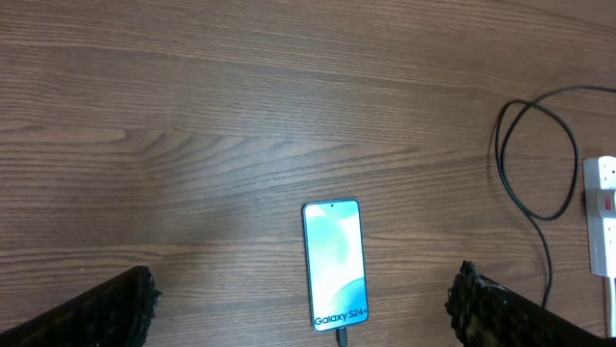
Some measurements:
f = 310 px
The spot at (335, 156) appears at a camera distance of 41 cm.
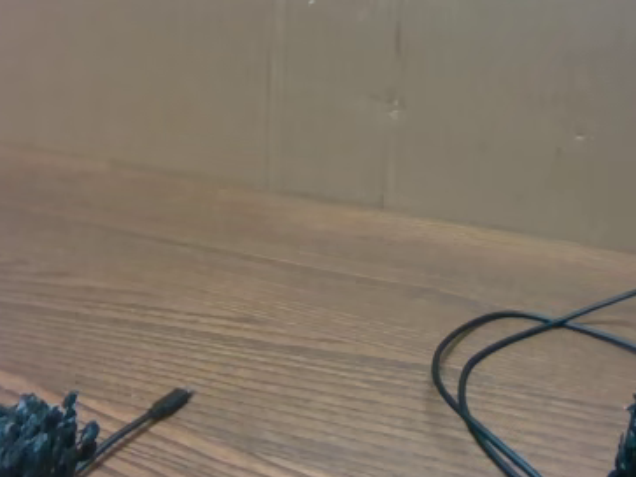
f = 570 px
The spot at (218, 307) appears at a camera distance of 47 cm.
